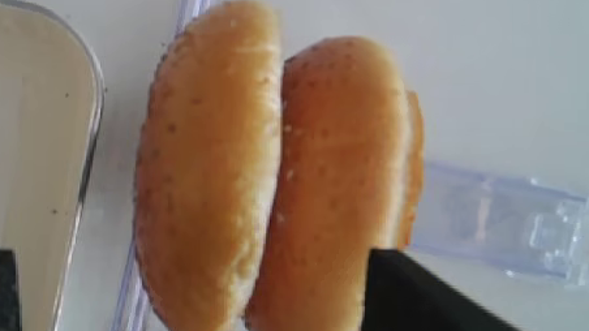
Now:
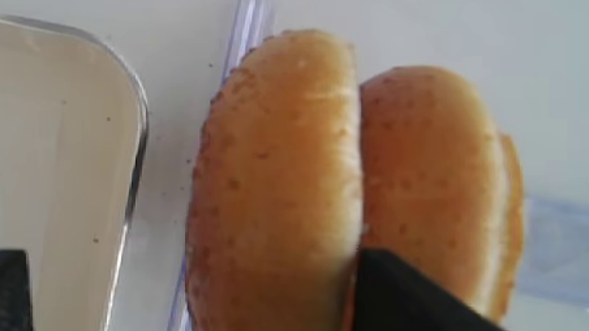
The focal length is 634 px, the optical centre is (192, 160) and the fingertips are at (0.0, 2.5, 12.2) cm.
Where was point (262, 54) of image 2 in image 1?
[201, 19]
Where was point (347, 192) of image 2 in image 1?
[267, 130]
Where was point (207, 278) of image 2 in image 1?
[149, 216]
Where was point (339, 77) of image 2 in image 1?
[265, 35]
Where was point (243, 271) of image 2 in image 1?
[178, 205]
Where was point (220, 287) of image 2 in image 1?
[159, 222]
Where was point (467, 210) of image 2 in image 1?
[374, 153]
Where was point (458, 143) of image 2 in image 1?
[368, 97]
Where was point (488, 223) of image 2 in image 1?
[392, 164]
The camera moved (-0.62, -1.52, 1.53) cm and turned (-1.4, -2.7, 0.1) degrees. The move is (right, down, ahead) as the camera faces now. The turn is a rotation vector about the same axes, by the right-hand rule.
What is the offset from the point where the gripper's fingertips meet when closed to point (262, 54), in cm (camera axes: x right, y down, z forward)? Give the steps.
Match in image 1: (201, 19)
Lens distortion: small
Corrected for the turn = (201, 19) rotated by (1.4, 2.7, -0.1) degrees = (231, 2)
Disparity in y = 2 - 54 = -52 px
Pixels from centre = 2 - 160 = -158 px
Depth = (focal length × move down - pixels from centre × move ahead) / disparity = (634 × (-1.52) - (-158) × 1.53) / (-52) = (-963.68 - (-241.74)) / (-52) = -721.94 / (-52) = 13.9 cm
Right of the camera = (x - centre x) × depth / focal length = (262 - 192) × 13.9 / 634 = 1.5 cm
Down from the camera = (y - centre y) × depth / focal length = (54 - 160) × 13.9 / 634 = -2.3 cm
Offset = (right, down, depth) - fingertips = (1.5, -2.3, 13.9) - (0.0, 2.5, 12.2) = (1.5, -4.8, 1.7) cm
Would the fingertips close on that exact spot? no
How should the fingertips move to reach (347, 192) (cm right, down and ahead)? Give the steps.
Match in image 1: (267, 130)
Lens distortion: small
Corrected for the turn = (267, 130) rotated by (1.4, 2.7, -0.1) degrees = (298, 114)
Disparity in y = 114 - 192 = -78 px
Pixels from centre = 114 - 160 = -46 px
Depth = (focal length × move down - pixels from centre × move ahead) / disparity = (634 × (-1.52) - (-46) × 1.53) / (-78) = (-963.68 - (-70.38)) / (-78) = -893.3 / (-78) = 11.5 cm
Right of the camera = (x - centre x) × depth / focal length = (347 - 192) × 11.5 / 634 = 2.8 cm
Down from the camera = (y - centre y) × depth / focal length = (192 - 160) × 11.5 / 634 = 0.6 cm
Offset = (right, down, depth) - fingertips = (2.8, 0.6, 11.5) - (0.0, 2.5, 12.2) = (2.8, -1.9, -0.7) cm
Would the fingertips close on that exact spot? no
